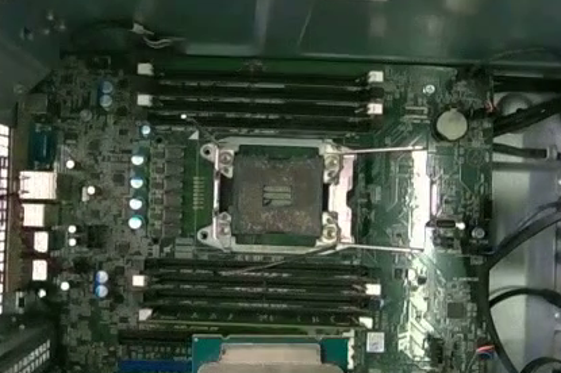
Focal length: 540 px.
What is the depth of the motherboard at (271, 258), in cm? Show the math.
Actual span ≈ 29.6 cm
Endpoints: (18, 254), (474, 262)
Span in pixels = √((474 − 18)² + (262 − 254)²) = 456 px
Distance = focal length × actual span ÷ span in pixels = 540 × 29.6 ÷ 456 = 35.1 cm
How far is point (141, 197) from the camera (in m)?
0.35
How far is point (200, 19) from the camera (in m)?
0.28
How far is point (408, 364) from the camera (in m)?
0.35
